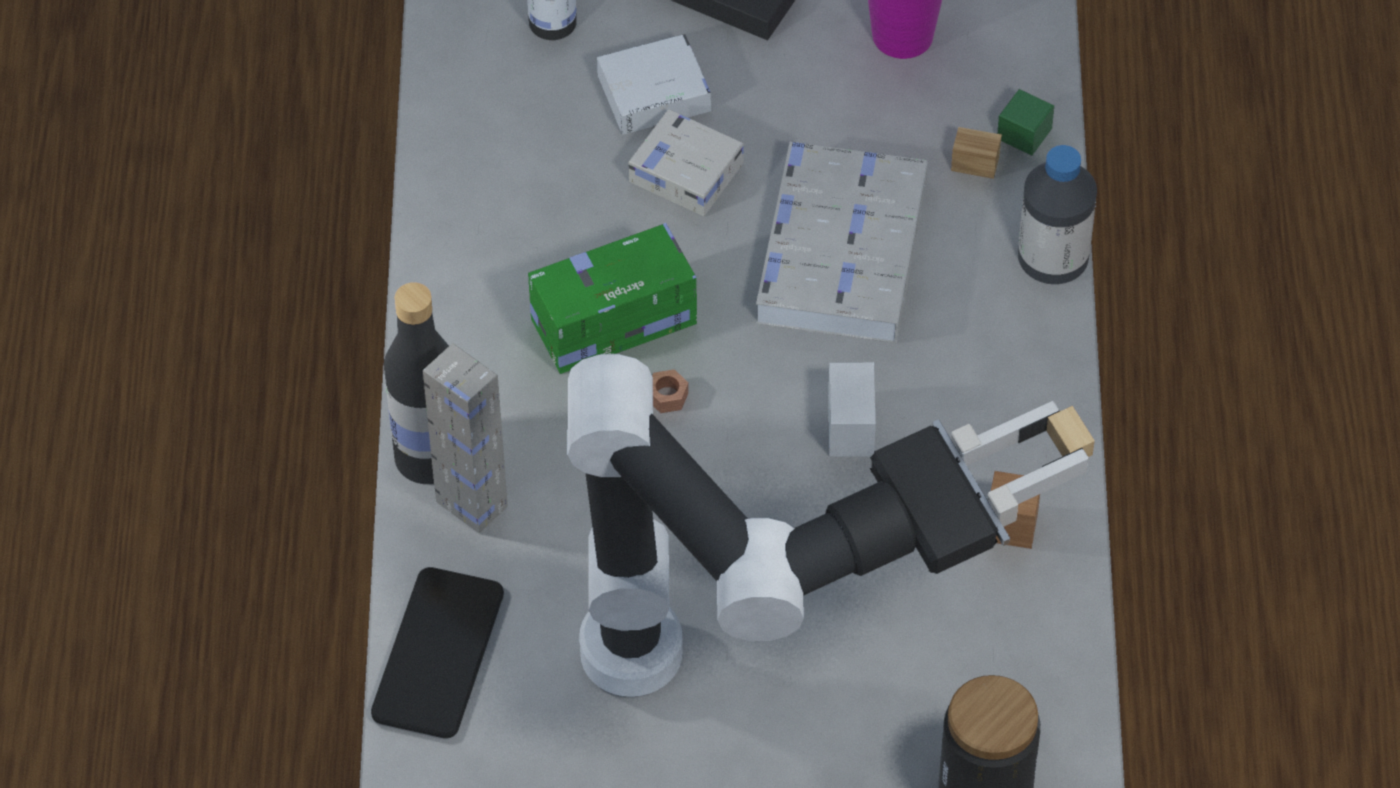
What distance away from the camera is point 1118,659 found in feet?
14.503

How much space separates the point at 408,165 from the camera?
3.823 metres

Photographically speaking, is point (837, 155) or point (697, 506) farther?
point (837, 155)

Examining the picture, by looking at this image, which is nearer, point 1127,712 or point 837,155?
point 837,155

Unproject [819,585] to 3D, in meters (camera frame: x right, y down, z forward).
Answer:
(0.091, 0.145, 3.216)

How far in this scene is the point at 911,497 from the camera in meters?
3.233

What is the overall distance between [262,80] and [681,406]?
1.351 meters

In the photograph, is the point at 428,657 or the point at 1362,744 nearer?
the point at 428,657

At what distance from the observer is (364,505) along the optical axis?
4.534 metres

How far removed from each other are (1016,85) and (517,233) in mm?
482

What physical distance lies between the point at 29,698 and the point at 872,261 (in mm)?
1168

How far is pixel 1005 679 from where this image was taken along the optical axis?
11.039ft

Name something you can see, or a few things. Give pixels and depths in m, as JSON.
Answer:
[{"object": "box", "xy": [686, 162], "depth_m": 3.785}]

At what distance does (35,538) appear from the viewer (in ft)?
14.802

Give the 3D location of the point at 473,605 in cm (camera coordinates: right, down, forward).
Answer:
(-19.0, 17.7, 354.6)

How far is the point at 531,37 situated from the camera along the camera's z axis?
3.908 m

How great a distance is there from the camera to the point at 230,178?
4787 mm

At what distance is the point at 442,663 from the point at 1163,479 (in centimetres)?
126.3
